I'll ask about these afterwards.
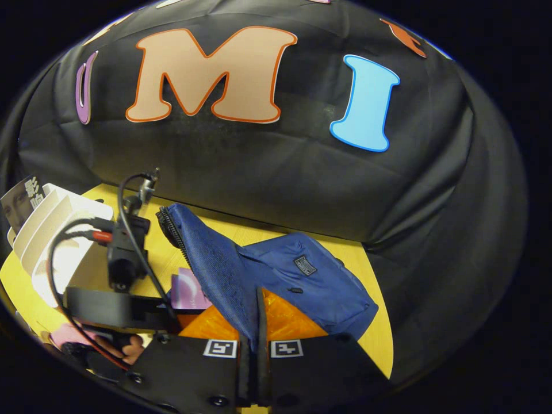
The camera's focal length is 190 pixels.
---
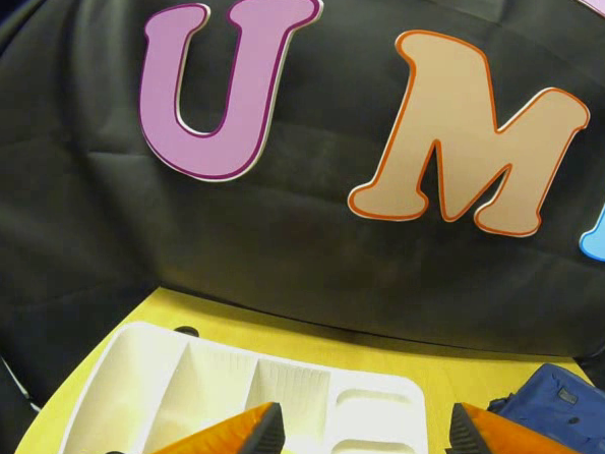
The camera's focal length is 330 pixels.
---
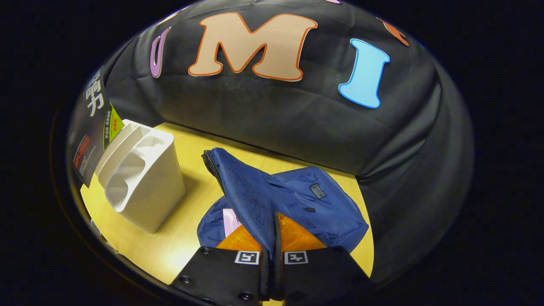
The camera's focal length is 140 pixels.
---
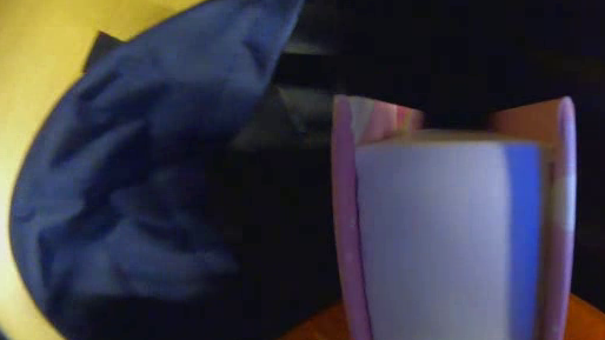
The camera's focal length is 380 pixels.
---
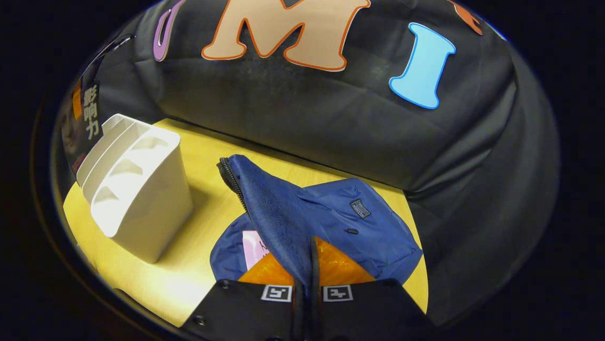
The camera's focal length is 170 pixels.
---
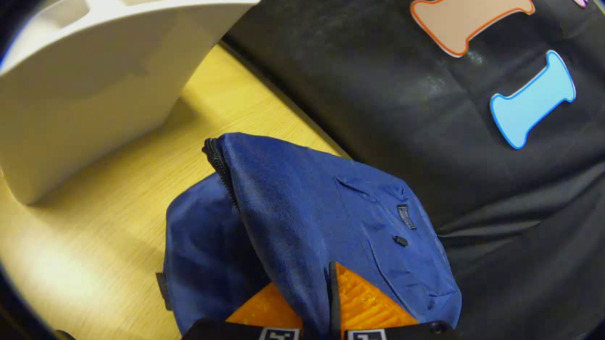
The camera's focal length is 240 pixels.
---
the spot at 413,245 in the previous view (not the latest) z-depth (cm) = 25
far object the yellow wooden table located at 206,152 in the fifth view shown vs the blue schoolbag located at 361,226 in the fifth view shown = yellow wooden table
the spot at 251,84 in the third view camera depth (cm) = 37
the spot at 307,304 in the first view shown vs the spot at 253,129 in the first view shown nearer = spot at 307,304 in the first view shown
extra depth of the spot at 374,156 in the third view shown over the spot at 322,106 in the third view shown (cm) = 7
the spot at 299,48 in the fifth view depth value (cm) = 30
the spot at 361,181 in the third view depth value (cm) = 56
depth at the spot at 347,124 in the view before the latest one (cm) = 43
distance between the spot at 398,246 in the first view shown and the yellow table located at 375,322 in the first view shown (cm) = 36
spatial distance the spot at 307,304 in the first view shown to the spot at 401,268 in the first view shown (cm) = 59
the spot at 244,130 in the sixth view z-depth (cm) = 35
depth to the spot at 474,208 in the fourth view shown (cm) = 6
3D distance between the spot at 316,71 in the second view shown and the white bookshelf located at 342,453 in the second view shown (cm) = 48
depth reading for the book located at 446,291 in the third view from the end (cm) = 6
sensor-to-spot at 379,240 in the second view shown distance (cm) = 48
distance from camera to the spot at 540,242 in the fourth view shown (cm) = 5
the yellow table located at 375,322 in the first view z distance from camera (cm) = 32
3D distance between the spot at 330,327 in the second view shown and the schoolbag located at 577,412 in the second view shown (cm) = 54
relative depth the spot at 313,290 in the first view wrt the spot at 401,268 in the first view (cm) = -31
